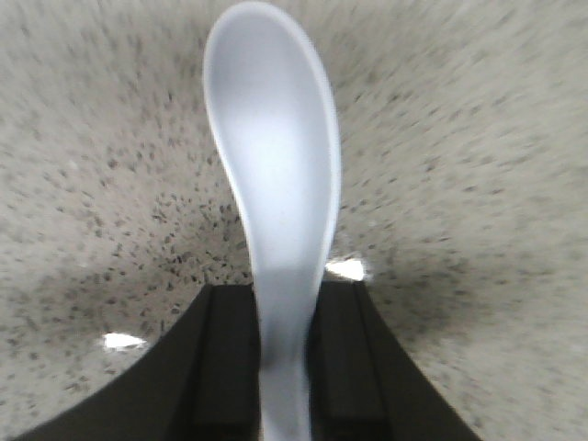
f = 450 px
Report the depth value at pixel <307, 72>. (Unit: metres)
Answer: 0.125 metres.
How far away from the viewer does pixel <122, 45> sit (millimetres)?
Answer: 150 millimetres.
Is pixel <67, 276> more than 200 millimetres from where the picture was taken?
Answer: No.
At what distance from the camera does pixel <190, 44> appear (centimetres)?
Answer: 15.0 centimetres.
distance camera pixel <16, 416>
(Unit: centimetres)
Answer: 15.3 centimetres.
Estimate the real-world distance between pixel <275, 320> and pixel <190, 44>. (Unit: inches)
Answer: 3.7 inches.
